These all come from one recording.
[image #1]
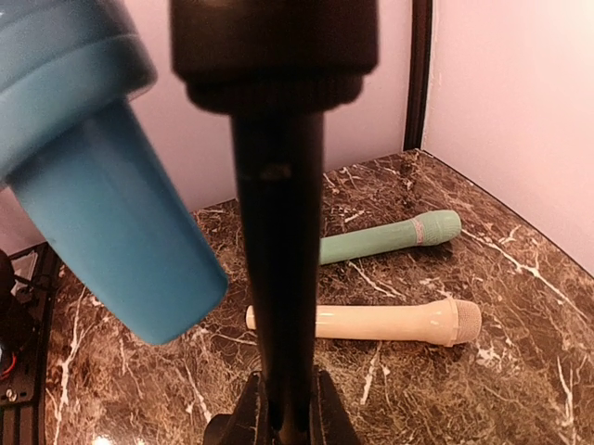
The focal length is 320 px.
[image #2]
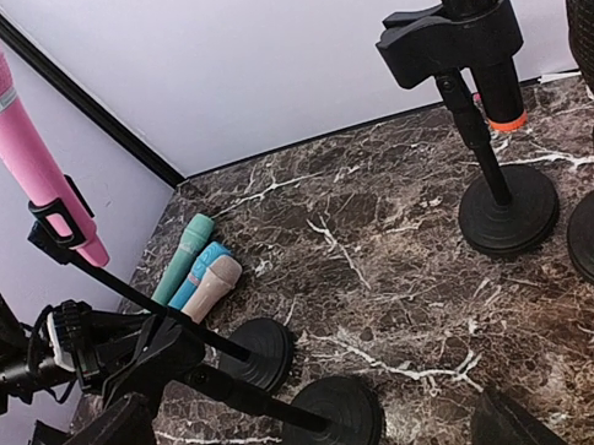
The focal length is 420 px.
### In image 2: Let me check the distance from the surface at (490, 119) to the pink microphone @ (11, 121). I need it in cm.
Around 35.7 cm, point to point.

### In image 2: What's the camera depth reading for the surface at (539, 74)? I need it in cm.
That's 48.1 cm.

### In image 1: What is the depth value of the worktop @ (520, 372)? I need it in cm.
24.1 cm from the camera.

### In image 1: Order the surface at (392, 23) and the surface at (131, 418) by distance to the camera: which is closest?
The surface at (131, 418).

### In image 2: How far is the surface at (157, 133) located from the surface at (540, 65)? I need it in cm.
That's roughly 75.9 cm.

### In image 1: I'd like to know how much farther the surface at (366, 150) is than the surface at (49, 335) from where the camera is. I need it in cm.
It's 31.3 cm deeper.

